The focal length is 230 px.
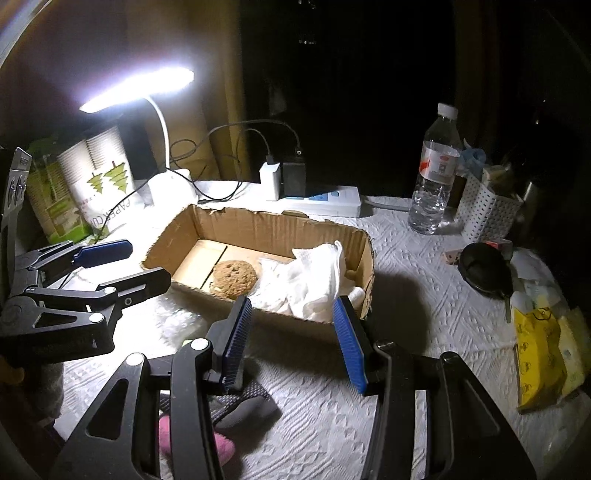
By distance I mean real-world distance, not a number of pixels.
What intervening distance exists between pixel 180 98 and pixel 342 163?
47.3cm

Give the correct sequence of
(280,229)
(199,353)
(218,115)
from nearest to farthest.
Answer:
1. (199,353)
2. (280,229)
3. (218,115)

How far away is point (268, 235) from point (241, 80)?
0.42m

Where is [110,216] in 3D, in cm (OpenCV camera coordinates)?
(-36.1, -4.9, 34.1)

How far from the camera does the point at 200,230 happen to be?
335 mm

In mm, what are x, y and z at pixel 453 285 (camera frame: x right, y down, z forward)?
(234, 65, 266)

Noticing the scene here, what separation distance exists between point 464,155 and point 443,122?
13.6cm

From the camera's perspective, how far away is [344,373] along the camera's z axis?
19.8cm

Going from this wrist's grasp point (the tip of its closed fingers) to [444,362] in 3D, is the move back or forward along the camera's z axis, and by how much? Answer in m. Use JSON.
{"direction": "back", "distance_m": 0.068}

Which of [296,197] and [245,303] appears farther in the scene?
[296,197]

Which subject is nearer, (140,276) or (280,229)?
(140,276)

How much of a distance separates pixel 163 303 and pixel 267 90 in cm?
53.2

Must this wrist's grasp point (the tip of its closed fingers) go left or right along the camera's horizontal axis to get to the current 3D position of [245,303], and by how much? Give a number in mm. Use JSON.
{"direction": "left", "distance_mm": 25}

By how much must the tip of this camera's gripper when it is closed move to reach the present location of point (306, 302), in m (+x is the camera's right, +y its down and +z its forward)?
(0.011, 0.018, 0.068)

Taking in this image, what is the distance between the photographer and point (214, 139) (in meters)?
0.54

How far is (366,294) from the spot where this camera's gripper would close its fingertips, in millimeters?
104

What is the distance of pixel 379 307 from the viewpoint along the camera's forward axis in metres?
0.25

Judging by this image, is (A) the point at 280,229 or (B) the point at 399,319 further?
(A) the point at 280,229

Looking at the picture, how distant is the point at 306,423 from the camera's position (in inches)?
6.32

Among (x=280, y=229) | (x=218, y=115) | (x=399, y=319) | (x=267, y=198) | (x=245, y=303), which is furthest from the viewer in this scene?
(x=218, y=115)

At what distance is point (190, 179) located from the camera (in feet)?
1.33

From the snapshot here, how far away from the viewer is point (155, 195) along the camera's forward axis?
0.38 m

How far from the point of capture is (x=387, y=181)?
2.148 ft

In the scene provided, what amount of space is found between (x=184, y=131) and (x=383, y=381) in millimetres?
592

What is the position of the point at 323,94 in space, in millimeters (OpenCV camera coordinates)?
(78, -376, 492)

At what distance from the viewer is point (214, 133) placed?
52.5 centimetres
